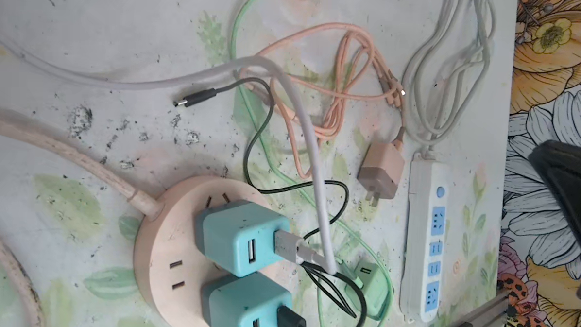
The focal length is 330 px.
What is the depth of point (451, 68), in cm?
47.2
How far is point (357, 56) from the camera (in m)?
0.332
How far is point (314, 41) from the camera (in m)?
0.302
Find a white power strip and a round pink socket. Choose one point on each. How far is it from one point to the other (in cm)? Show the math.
White power strip: pixel (427, 244), depth ~ 40.0 cm
Round pink socket: pixel (162, 264), depth ~ 19.5 cm
Gap across the image ~ 26.2 cm
Depth gap = 40.0 - 19.5 = 20.5 cm
Straight-line distance = sqrt(gap across the image**2 + depth gap**2) = sqrt(26.2**2 + 20.5**2) = 33.3 cm
